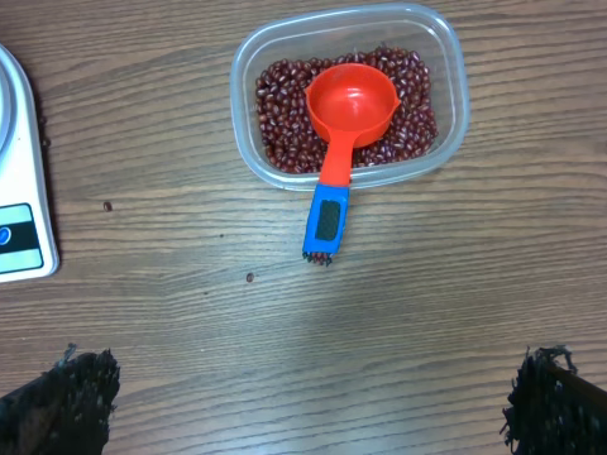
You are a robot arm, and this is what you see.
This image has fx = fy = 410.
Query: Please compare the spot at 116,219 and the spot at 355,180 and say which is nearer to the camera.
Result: spot at 355,180
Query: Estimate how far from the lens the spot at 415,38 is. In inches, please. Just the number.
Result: 11.7
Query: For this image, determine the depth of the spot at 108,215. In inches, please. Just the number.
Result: 14.3
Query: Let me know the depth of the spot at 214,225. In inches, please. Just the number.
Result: 14.0
